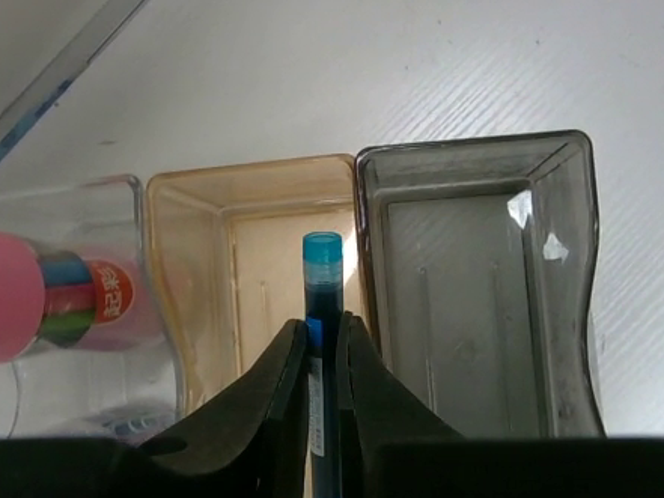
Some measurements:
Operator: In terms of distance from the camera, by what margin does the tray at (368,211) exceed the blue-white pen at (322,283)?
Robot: ~6.1 cm.
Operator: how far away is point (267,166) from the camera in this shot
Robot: ~21.7 cm.
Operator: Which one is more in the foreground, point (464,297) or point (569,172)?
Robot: Point (569,172).
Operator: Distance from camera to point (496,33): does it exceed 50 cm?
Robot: No.
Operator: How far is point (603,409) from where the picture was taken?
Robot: ~25.1 cm.
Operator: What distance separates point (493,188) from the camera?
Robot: ~26.0 cm.
